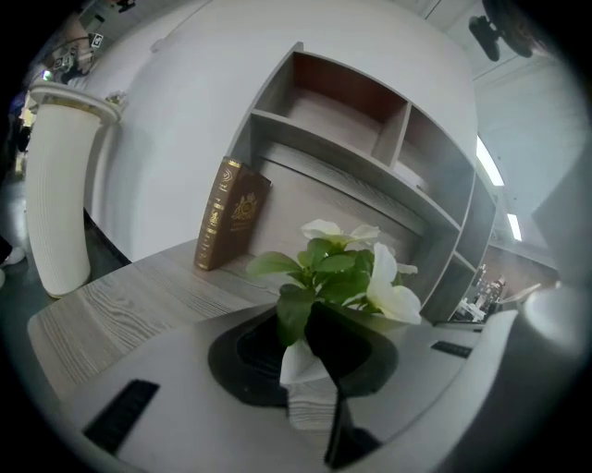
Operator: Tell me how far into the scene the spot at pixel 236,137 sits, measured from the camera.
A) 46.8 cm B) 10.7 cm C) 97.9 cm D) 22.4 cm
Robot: D)
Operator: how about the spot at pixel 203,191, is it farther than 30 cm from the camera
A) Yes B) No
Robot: A)
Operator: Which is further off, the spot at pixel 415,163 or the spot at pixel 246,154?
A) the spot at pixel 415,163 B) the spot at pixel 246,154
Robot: A)
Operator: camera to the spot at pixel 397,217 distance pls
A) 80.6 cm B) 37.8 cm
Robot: B)
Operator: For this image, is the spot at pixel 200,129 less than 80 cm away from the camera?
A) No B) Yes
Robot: B)
